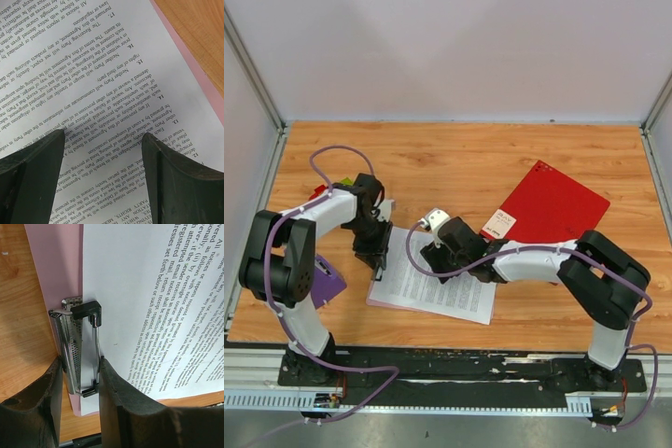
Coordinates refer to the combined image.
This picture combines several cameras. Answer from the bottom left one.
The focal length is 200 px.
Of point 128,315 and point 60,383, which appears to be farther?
point 128,315

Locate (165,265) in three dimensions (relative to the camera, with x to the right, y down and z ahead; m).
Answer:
(0.027, -0.036, 0.108)

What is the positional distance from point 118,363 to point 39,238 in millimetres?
109

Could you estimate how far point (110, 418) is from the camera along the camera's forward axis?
0.08 m

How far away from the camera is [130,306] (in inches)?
4.77

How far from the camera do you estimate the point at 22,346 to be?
0.12 m

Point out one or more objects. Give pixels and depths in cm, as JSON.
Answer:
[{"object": "open pink folder", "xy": [55, 266], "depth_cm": 9.0}, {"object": "metal spring clip", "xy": [73, 341], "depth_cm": 12.2}]

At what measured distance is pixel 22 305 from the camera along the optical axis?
0.10m

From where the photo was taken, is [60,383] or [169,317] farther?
[169,317]

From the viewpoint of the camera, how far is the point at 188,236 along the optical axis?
10.0cm

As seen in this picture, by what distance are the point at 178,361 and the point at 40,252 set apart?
5.80 inches

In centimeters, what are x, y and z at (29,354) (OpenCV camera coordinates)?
(-5.7, 1.3, 13.2)

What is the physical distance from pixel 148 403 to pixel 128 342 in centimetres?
7.5

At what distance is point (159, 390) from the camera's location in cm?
22.1

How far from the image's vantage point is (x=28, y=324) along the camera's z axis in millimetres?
113

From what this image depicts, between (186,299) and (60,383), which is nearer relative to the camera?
(60,383)

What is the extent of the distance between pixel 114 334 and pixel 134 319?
1.7 cm

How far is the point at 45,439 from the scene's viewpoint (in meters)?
0.06
